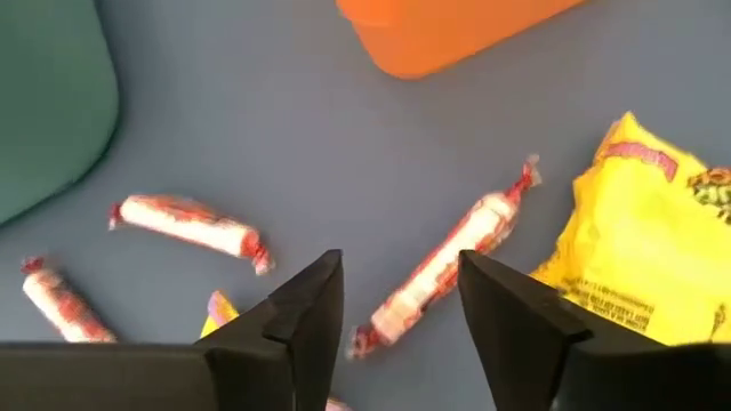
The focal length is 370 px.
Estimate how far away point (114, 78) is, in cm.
18.1
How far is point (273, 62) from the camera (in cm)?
17.1
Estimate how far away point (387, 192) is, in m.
0.146
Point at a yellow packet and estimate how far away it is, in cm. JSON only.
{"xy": [651, 228], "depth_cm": 10.6}
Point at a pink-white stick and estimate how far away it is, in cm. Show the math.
Location: (440, 272)
Edge pixels: (360, 358), (537, 170)
Apparent span = sqrt((537 - 360)^2 + (358 - 170)^2) = 258 px
Real span ≈ 9.3 cm
Depth = focal length * real span / apparent span = 370 * 9.3 / 258 = 13.3 cm
